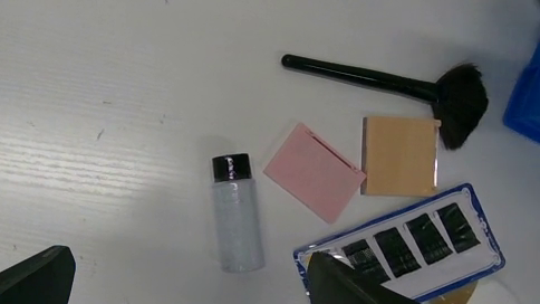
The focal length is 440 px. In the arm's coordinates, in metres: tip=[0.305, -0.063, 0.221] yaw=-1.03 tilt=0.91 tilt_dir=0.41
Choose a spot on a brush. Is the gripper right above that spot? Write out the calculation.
Brush: pixel (456, 98)
Going straight down, the gripper lands at: (158, 235)
Gap right in the image ~ 0.258 m
Gap up in the image ~ 0.118 m
Image right, in the arm's axes = (cos(yaw), sin(yaw)) = (cos(-1.03), sin(-1.03)) = (0.515, -0.857)
Image up, in the arm's axes = (-sin(yaw), cos(yaw)) = (0.857, 0.515)
Move = gap right * image right + gap up * image up = 0.258 * (0.515, -0.857) + 0.118 * (0.857, 0.515) = (0.234, -0.160) m
Goal = tip + move = (0.305, -0.063) + (0.234, -0.160) = (0.539, -0.223) m
Length of the move = sqrt(0.234**2 + (-0.160)**2) = 0.283 m
Lined up (within 0.02 m)? 0.283 >= 0.02, so no
